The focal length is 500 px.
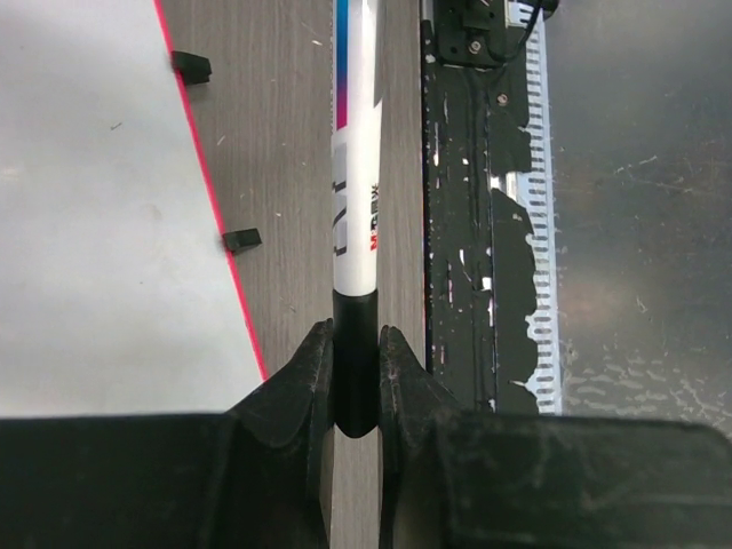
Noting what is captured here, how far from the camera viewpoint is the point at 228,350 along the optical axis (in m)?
0.352

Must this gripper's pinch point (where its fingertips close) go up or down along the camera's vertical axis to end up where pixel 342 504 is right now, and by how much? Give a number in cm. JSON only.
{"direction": "down", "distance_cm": 17.2}

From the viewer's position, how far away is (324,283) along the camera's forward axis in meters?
0.419

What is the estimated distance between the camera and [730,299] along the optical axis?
1.706ft

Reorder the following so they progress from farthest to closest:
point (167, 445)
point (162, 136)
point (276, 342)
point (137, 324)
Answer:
point (276, 342) → point (162, 136) → point (137, 324) → point (167, 445)

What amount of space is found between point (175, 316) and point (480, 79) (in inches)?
13.80

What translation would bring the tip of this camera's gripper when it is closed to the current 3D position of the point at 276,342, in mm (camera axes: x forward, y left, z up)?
(255, 70, -37)

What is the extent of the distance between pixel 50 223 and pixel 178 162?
0.112 meters

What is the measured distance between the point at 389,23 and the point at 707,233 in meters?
0.395

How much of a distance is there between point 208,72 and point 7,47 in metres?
0.145

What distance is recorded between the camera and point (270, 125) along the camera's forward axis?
0.420 metres

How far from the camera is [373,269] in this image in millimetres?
112

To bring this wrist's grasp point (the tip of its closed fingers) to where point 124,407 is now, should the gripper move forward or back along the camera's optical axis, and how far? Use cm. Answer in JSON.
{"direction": "forward", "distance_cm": 12.5}

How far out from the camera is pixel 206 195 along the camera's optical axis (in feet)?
1.215

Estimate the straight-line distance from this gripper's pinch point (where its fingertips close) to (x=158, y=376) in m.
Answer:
0.198

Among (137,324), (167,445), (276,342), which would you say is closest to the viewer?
(167,445)

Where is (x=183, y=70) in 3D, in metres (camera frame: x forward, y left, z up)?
(0.374, 0.139, 0.155)

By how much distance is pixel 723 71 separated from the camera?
1.808ft

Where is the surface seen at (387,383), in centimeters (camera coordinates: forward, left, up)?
(9.7, -0.4, -2.1)

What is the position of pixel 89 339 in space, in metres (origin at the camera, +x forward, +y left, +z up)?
(0.267, 0.151, -0.035)

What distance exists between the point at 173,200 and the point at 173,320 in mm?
85

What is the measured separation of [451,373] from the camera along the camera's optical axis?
0.439 m

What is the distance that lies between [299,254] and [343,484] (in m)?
0.195

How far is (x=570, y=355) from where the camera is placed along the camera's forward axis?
1.532 feet

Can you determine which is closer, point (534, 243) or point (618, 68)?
point (534, 243)

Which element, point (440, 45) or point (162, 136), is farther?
point (440, 45)

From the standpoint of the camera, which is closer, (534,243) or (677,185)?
(534,243)
